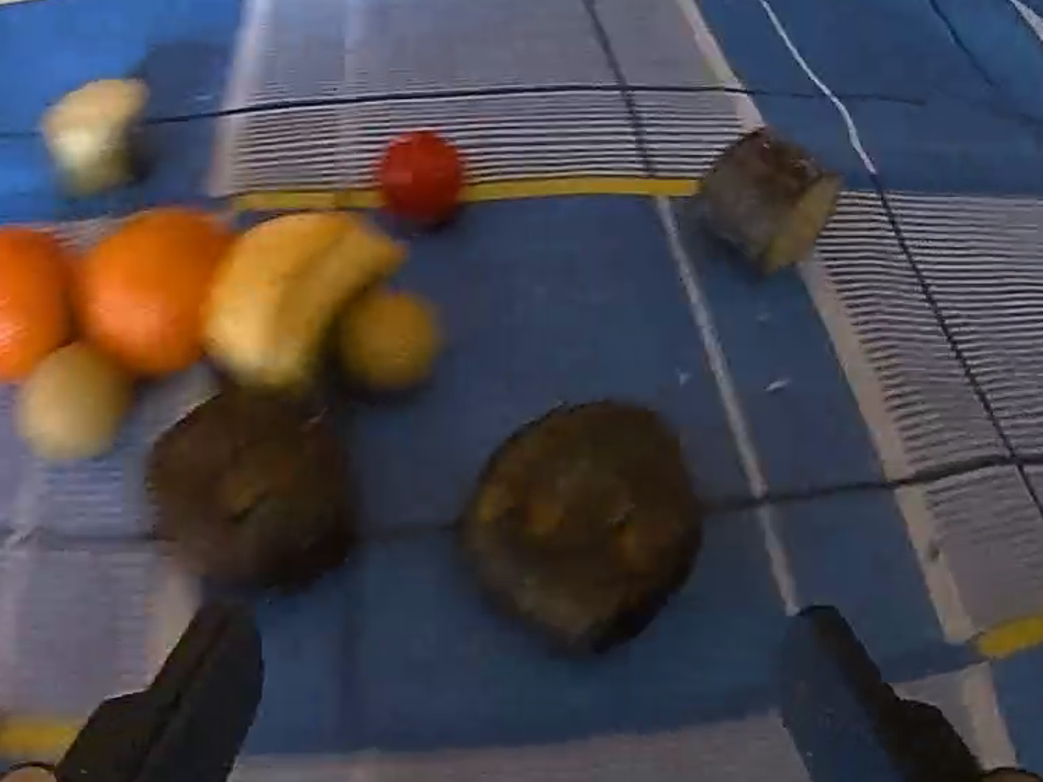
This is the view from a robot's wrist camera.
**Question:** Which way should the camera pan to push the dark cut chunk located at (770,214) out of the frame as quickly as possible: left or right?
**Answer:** Left

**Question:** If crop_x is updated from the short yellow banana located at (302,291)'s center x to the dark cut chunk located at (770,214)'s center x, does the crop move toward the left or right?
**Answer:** Right

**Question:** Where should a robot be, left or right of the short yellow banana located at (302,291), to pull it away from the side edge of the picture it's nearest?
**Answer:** Right

